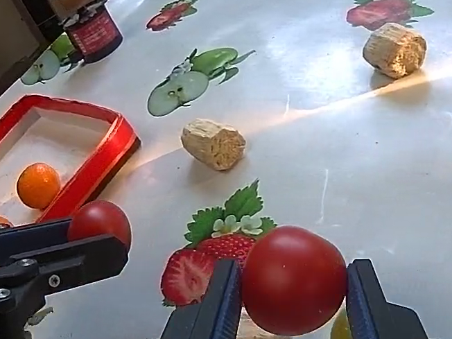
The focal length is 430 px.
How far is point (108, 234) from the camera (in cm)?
17.6
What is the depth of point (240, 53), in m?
0.365
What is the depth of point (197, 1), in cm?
48.7
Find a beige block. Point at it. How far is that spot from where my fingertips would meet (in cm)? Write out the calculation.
Where the fingertips would meet: at (294, 279), depth ≈ 12.9 cm
Beige block: at (211, 142), depth ≈ 25.5 cm
Ahead = object depth − fingertip depth = 25.5 − 12.9 = 12.6 cm
Right of the fingertips ≈ -4.9 cm
Down from the fingertips ≈ -4.8 cm
Total distance = √(ahead² + right² + down²) = √(12.6² + (-4.9)² + (-4.8)²) = 14.3 cm
